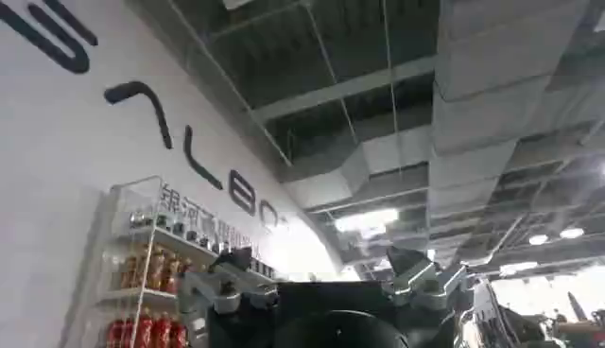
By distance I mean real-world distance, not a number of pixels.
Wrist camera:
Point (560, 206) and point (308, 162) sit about 293 cm from each other.
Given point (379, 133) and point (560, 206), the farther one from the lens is point (560, 206).
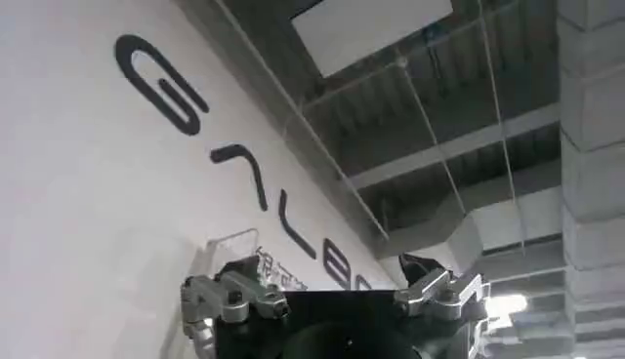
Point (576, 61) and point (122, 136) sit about 199 cm from each other.
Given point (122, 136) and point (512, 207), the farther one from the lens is point (512, 207).
